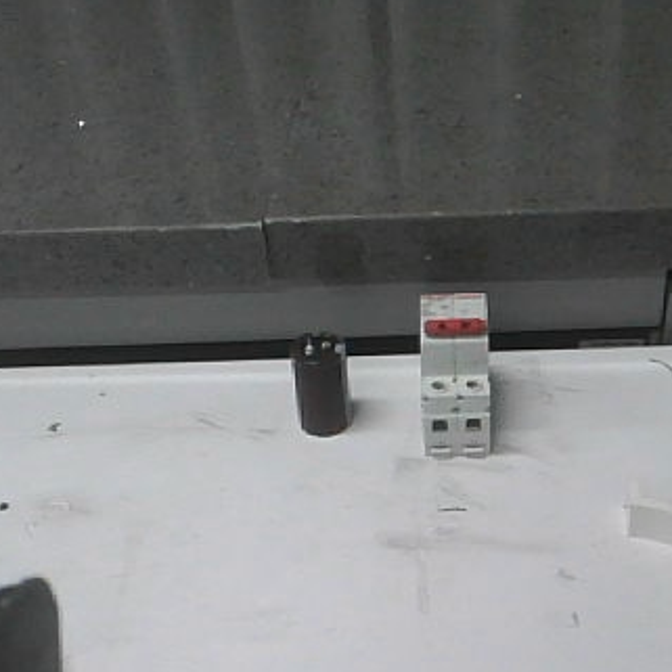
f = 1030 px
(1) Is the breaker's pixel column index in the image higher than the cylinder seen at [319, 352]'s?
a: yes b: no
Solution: a
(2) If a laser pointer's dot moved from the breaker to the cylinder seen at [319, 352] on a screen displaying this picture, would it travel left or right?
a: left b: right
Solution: a
